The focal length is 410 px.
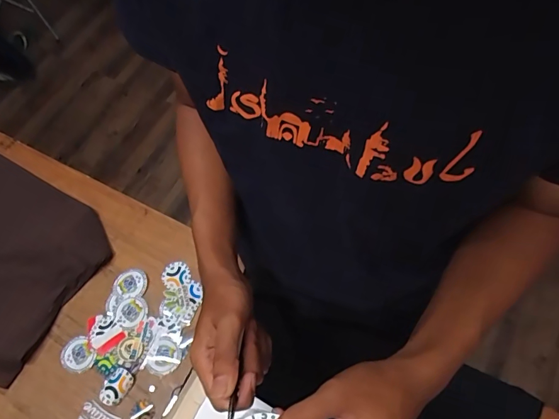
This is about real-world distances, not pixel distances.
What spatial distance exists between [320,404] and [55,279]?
24.21 inches

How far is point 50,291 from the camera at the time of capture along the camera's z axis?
71.9 centimetres

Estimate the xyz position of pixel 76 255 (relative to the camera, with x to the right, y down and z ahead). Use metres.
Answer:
(-0.386, 0.088, 0.751)

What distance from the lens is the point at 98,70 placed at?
2.066 meters

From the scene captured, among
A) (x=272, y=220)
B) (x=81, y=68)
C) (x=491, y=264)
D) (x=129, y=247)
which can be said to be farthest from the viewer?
(x=81, y=68)

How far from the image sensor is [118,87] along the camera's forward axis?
2.014 meters

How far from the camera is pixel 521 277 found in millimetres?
384

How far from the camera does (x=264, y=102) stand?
0.332 meters

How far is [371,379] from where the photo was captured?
0.322 m

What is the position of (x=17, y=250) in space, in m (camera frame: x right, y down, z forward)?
(-0.518, 0.080, 0.773)

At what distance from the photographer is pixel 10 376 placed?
2.207 feet

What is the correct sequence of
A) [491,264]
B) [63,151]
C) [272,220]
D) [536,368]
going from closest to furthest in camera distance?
[491,264] < [272,220] < [536,368] < [63,151]

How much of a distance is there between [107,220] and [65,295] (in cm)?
16.6

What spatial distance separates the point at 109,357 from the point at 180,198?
3.525 ft

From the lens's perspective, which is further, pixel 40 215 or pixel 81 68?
pixel 81 68

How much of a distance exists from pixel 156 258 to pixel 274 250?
1.171ft

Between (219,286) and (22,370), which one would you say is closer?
(219,286)

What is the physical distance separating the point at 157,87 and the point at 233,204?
5.651ft

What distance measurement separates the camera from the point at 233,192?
1.549ft

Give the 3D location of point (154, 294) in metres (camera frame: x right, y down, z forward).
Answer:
(-0.230, 0.156, 0.738)

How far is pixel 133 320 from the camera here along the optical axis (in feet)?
2.346

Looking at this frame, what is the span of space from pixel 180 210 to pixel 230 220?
1.256 metres

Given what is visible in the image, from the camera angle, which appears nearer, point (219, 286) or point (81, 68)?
point (219, 286)
